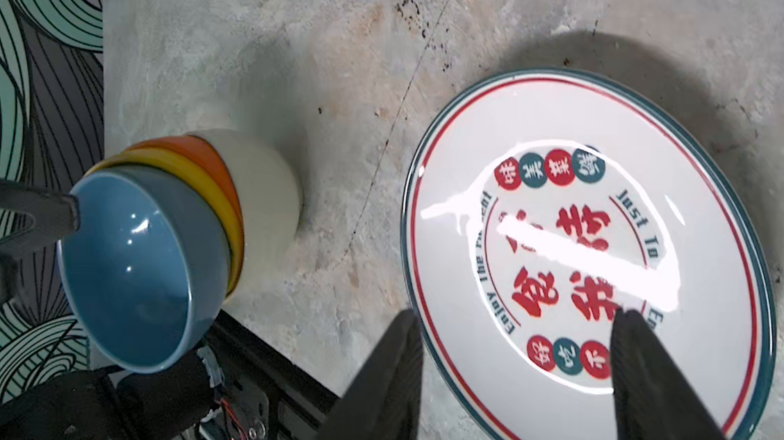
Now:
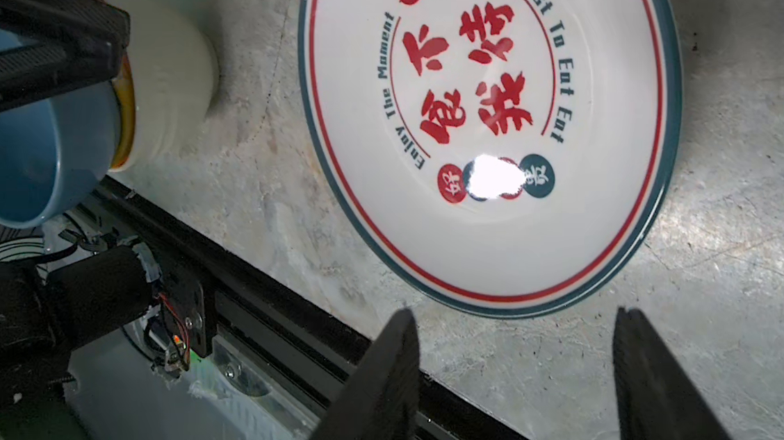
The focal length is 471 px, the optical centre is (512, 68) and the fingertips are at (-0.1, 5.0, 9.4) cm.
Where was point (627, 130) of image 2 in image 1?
[718, 347]
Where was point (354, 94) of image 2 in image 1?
[449, 256]
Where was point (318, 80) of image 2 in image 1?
[416, 244]
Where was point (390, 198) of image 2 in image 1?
[477, 353]
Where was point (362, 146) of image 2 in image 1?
[453, 303]
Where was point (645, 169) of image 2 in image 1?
[741, 383]
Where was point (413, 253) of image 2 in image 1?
[496, 408]
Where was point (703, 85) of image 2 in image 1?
out of view
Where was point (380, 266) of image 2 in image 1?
[460, 410]
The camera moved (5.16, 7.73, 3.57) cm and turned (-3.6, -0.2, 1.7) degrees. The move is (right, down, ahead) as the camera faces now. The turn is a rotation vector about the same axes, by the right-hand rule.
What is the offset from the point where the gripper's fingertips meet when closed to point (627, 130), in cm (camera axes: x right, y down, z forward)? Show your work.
Same point in image 1: (718, 347)
Lens distortion: small, but non-square pixels can throw off triangulation
Depth by eye: about 17.9 cm
Right of the camera: about 4.3 cm
Down from the camera: about 2.2 cm
Offset = (right, down, depth) - fingertips = (4.3, 2.2, 17.9) - (-0.1, 5.0, 9.4) = (4.4, -2.8, 8.5) cm
Would closing now pinch that exact spot? no
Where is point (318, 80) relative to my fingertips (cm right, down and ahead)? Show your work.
Same point in image 1: (416, 244)
Lens distortion: small, but non-square pixels can throw off triangulation
Depth by eye: about 25.7 cm
Right of the camera = (x - centre x) * depth / focal length = (318 - 512) * 25.7 / 471 = -10.6 cm
Down from the camera = (y - centre y) * depth / focal length = (80 - 68) * 25.7 / 471 = 0.7 cm
Offset = (right, down, depth) - fingertips = (-10.6, 0.7, 25.7) - (-0.1, 5.0, 9.4) = (-10.5, -4.3, 16.3) cm
Would closing now pinch that exact spot? no
